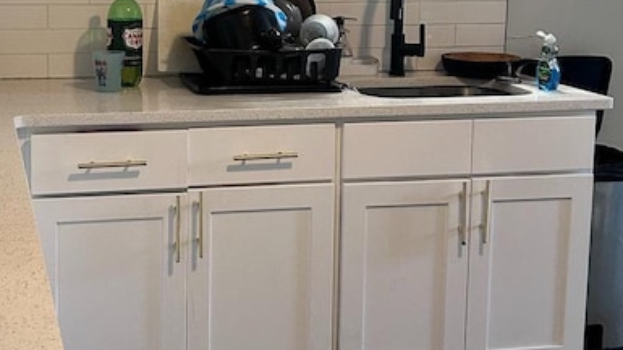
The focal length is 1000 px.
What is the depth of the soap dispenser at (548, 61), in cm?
296.7
